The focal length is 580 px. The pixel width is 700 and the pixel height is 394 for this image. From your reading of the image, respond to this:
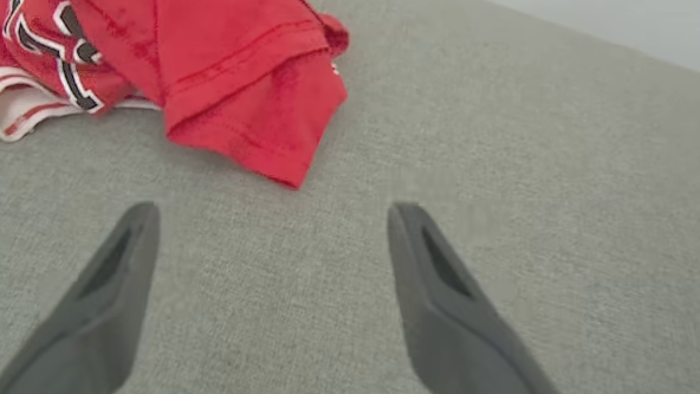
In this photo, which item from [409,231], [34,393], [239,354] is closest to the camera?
[34,393]

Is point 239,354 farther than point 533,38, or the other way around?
point 533,38

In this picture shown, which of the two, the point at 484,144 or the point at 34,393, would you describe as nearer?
the point at 34,393

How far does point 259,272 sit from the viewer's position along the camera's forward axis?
0.248 m

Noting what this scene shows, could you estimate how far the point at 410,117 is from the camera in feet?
1.087

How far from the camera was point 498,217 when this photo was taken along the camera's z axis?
0.983 ft

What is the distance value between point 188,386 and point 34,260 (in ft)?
0.272

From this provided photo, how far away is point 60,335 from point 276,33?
0.216 metres

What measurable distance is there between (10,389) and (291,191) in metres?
0.213

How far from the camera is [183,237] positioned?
0.814 feet

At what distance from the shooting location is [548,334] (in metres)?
0.268

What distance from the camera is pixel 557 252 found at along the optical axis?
29.7 centimetres

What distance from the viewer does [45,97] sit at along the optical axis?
0.262m

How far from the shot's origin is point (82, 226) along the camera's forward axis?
0.787 feet

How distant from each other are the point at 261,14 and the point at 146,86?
0.064m

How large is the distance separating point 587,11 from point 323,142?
45.6 cm

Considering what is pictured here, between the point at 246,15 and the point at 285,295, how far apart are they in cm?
12.9

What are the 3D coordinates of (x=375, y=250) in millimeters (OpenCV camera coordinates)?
(10, 24, 269)

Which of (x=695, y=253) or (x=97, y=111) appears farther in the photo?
(x=695, y=253)

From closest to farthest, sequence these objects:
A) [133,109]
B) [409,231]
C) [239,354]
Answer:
[409,231]
[239,354]
[133,109]

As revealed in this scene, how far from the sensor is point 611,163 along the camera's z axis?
13.84 inches

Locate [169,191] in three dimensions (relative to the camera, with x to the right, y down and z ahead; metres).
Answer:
(-0.084, -0.002, 0.260)

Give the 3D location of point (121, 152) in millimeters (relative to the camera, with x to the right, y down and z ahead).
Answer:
(-111, -21, 268)
